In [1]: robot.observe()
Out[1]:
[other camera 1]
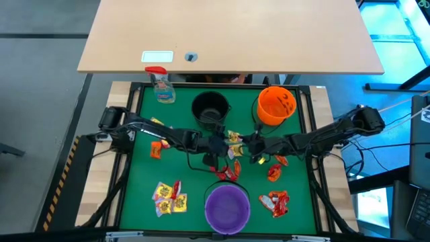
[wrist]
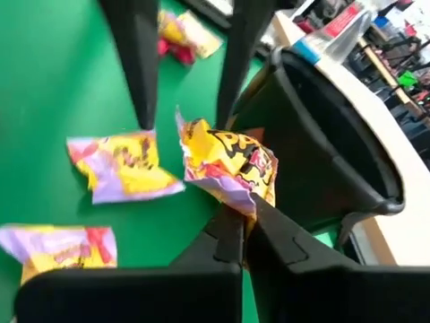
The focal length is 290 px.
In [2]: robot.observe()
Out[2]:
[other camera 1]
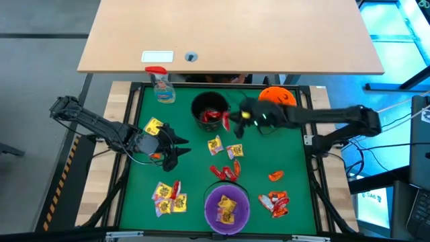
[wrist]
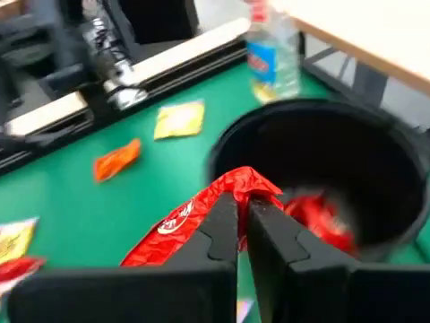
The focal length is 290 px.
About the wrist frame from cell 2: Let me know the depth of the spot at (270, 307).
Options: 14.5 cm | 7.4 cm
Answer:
7.4 cm
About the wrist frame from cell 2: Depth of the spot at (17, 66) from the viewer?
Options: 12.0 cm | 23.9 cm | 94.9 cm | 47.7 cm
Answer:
23.9 cm
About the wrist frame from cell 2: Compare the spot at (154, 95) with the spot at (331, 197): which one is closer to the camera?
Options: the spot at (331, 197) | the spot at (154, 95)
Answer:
the spot at (331, 197)
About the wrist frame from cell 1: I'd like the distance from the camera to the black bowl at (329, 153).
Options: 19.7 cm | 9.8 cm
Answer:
19.7 cm
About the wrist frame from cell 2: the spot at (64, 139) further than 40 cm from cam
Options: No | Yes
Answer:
Yes
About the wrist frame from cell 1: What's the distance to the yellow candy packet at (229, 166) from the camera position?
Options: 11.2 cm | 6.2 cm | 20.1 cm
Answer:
11.2 cm
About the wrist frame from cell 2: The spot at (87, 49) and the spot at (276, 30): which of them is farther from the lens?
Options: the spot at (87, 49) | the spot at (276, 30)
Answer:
the spot at (87, 49)
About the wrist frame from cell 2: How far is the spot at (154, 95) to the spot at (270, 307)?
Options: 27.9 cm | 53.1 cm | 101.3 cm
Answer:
53.1 cm
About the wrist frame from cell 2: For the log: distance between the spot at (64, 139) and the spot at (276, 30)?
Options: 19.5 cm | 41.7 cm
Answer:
41.7 cm
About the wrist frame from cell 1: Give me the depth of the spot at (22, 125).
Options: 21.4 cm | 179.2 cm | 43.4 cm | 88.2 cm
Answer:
21.4 cm
